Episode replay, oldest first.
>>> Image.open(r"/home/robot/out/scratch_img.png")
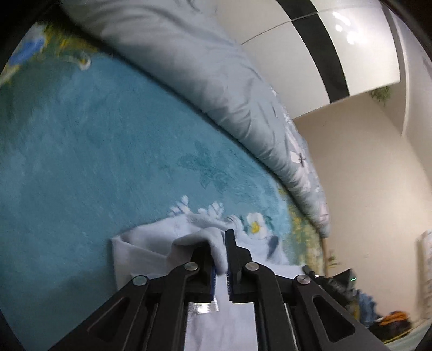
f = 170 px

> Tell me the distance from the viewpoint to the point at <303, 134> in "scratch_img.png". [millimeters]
2713
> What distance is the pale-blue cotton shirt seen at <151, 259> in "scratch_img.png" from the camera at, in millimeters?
126
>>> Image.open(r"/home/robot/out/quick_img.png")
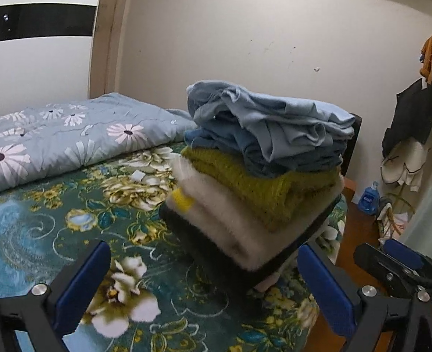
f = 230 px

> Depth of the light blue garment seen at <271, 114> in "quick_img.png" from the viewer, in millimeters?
238
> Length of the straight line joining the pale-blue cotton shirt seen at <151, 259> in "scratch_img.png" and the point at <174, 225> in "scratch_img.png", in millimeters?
43
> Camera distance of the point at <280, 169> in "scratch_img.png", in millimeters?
394
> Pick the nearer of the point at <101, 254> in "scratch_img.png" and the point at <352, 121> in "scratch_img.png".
point at <101, 254> in "scratch_img.png"
